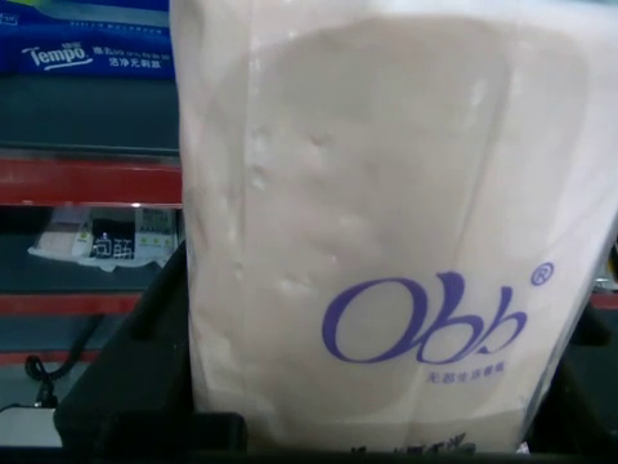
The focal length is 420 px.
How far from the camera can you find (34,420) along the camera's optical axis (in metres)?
0.85

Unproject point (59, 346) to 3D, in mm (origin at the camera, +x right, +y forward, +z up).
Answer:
(-577, 976, -265)

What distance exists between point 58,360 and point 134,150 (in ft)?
2.91

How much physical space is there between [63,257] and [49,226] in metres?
0.06

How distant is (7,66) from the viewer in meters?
0.30

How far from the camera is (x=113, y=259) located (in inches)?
25.31

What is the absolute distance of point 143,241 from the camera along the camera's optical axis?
2.170 feet

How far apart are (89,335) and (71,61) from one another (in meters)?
0.84

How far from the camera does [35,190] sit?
0.30 m

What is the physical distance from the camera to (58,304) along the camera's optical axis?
26.41 inches

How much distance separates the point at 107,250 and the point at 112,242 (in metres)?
0.01

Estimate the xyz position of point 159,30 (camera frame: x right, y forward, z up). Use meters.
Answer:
(-0.104, 0.292, 0.140)

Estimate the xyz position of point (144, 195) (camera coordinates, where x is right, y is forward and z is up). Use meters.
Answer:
(-0.121, 0.312, 0.027)

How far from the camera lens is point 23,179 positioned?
0.30 m

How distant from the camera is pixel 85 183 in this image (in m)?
0.30

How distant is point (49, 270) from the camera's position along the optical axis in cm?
66.3

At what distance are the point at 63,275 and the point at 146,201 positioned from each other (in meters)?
0.45

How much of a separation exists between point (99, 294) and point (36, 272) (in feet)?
0.34
